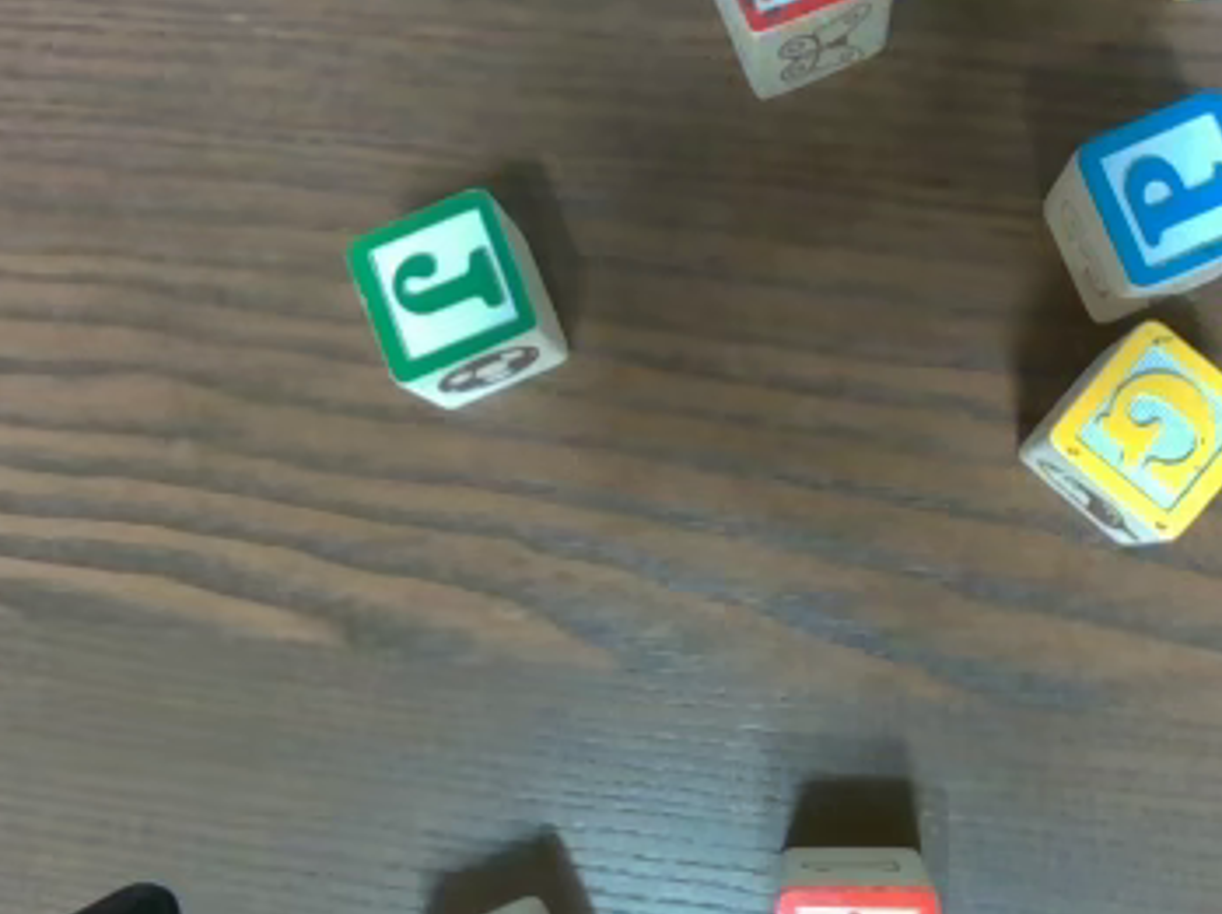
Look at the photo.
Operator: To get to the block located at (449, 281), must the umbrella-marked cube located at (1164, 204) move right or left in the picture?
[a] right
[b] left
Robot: [b] left
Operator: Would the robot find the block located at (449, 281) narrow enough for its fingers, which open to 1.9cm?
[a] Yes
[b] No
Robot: [b] No
